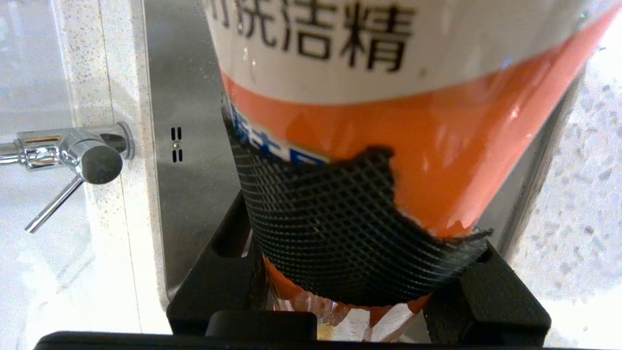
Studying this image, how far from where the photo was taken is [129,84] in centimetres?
38.4

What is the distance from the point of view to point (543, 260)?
0.470 feet

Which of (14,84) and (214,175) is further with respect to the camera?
(214,175)

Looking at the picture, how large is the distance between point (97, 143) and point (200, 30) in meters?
0.184

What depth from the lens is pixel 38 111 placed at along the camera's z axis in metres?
0.382

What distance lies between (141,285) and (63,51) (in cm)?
34.9

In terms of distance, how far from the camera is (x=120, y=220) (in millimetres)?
496

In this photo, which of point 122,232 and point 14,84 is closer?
point 14,84

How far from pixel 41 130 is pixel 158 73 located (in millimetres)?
165

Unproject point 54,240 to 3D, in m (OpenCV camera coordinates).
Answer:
(-0.365, 0.088, 0.442)

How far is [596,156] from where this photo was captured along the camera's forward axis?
125mm

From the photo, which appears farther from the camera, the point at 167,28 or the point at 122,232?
the point at 122,232

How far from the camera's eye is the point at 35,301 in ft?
1.467

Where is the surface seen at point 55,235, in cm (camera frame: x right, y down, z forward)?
(-36.3, 8.0, 44.1)

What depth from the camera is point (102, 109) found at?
0.427 metres

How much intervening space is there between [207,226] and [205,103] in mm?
198

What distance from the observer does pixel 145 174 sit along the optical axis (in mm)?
417
